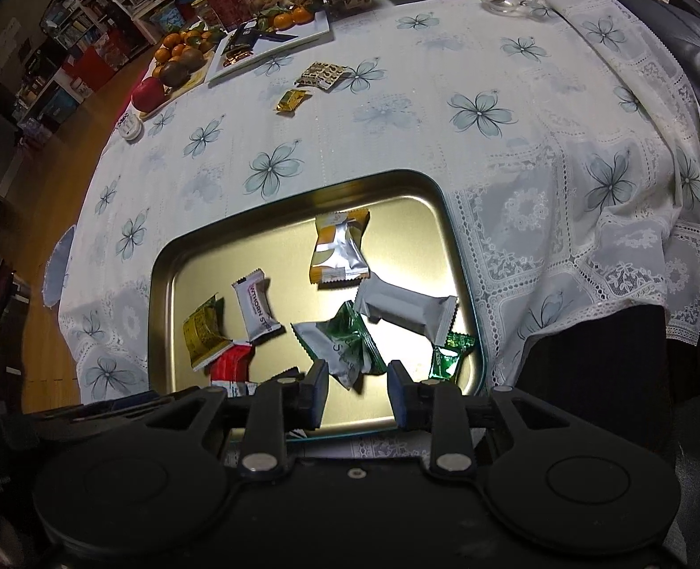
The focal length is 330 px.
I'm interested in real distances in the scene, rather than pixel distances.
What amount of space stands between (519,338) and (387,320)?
11.8 centimetres

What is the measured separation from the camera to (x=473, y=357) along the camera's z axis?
0.24 meters

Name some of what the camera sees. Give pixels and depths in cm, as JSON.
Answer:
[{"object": "gold metal tray", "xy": [164, 279], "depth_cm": 33.6}, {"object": "green-and-yellow packet", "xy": [201, 332], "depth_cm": 28.4}, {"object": "white hawthorn strip", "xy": [257, 310], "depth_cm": 28.8}, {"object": "grey packet", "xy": [404, 308], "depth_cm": 24.5}, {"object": "orange-and-silver packet", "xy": [337, 248], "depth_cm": 28.4}, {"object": "small round tin", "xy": [130, 125], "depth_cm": 52.1}]

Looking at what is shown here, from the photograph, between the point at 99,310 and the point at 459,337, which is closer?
the point at 459,337

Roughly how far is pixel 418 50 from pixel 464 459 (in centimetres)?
50.3

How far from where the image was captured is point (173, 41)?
553 millimetres

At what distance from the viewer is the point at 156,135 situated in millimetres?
506

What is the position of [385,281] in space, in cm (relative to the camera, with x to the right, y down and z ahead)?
(2.8, -0.2, 25.8)

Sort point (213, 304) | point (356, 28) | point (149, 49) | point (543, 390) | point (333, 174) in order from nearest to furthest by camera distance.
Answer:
point (543, 390)
point (213, 304)
point (333, 174)
point (356, 28)
point (149, 49)

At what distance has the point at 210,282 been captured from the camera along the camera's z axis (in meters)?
0.33

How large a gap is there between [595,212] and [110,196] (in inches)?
29.30

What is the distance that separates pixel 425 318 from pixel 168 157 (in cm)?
48.3

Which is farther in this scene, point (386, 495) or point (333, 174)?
point (333, 174)

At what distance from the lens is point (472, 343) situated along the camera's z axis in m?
0.23

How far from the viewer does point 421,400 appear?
0.10 metres

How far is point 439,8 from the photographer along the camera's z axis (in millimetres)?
424

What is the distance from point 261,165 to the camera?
0.38 metres

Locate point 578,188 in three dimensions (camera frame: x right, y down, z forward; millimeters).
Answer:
(226, -96, 262)
